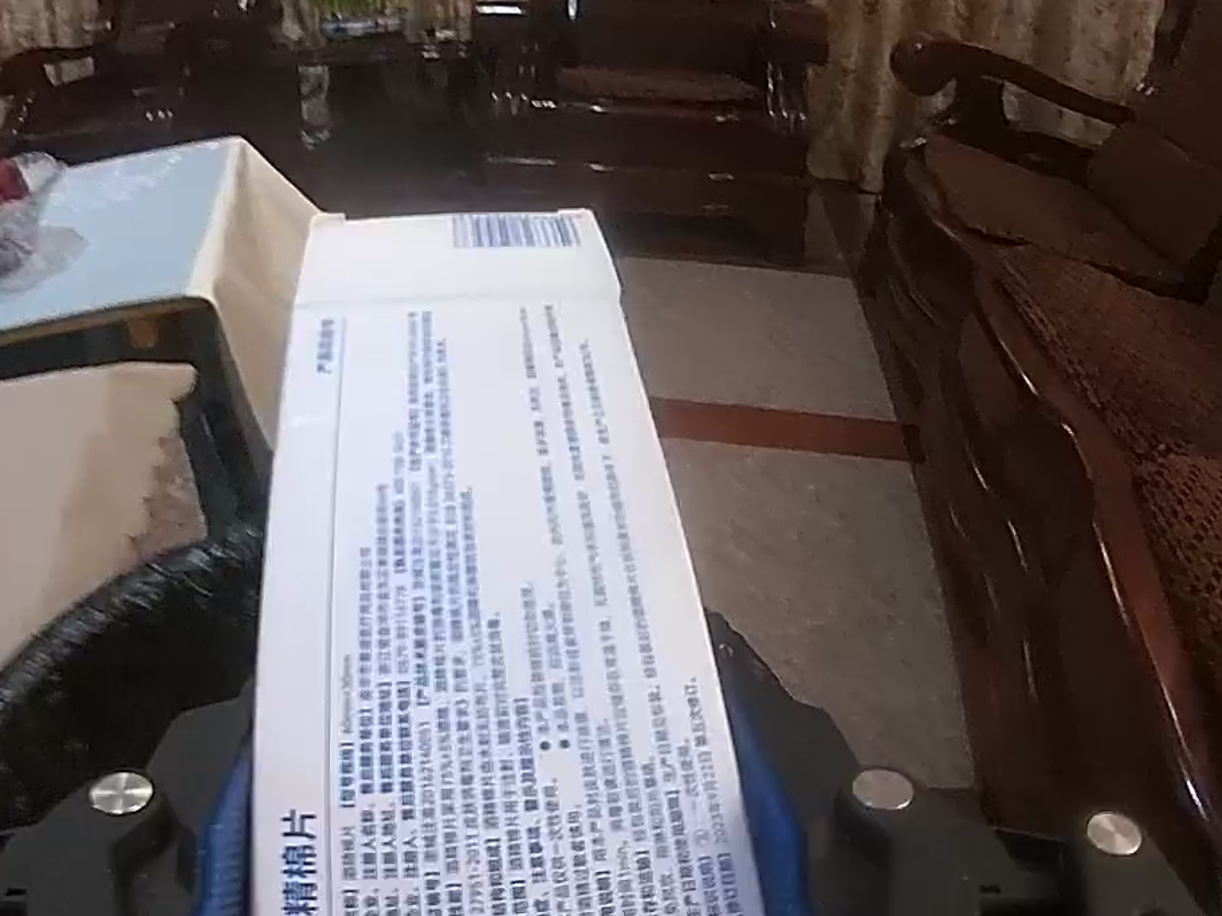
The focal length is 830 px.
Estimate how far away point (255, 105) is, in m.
2.348
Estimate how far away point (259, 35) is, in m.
2.375
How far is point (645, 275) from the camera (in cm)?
185.2
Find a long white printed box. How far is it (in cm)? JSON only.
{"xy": [495, 774], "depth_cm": 8.4}
